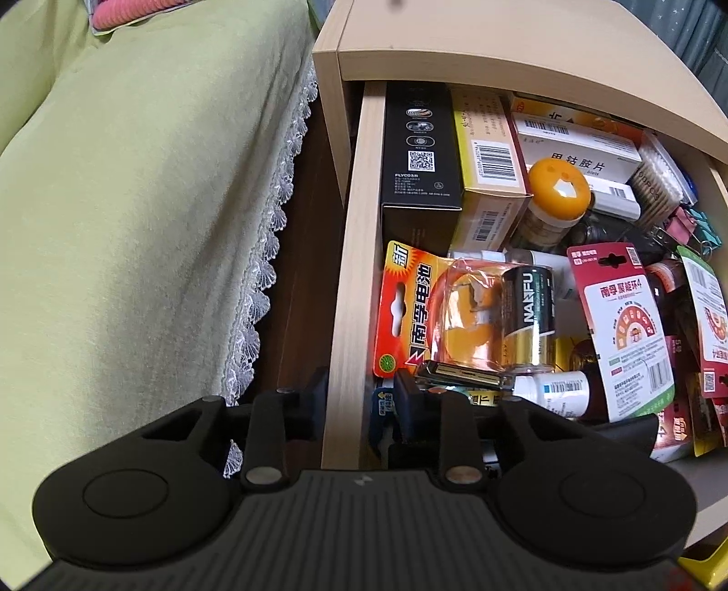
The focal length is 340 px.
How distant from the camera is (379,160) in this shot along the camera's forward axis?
7.43 inches

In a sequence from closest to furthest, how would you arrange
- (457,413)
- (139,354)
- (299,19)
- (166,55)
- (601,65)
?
1. (457,413)
2. (601,65)
3. (139,354)
4. (166,55)
5. (299,19)

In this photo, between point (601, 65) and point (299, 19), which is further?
point (299, 19)

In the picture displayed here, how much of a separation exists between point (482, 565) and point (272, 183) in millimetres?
553

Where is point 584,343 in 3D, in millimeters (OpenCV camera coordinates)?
(144, 34, 190)

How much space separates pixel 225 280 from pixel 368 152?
0.282 m

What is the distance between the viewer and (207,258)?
346mm

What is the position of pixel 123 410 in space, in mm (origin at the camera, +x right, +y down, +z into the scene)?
(-197, 96, 212)

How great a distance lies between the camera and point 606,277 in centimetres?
17.8

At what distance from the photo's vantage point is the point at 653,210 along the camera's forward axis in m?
0.218

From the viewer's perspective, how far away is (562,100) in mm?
189

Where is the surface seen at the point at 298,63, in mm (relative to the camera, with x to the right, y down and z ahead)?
(-126, -424, 522)

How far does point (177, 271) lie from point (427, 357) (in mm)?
241

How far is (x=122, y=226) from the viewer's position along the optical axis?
231mm

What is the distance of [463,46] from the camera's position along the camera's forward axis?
0.572 feet

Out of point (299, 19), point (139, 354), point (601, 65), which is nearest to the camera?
point (601, 65)

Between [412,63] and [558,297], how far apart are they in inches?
7.18

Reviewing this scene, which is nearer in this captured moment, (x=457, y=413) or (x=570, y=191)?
(x=457, y=413)

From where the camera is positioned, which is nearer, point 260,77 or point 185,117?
point 185,117

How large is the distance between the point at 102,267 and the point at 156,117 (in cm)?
16.8

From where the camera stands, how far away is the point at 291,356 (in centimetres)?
57.3

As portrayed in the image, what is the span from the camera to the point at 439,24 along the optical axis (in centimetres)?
18.6

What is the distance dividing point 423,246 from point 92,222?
27.8cm
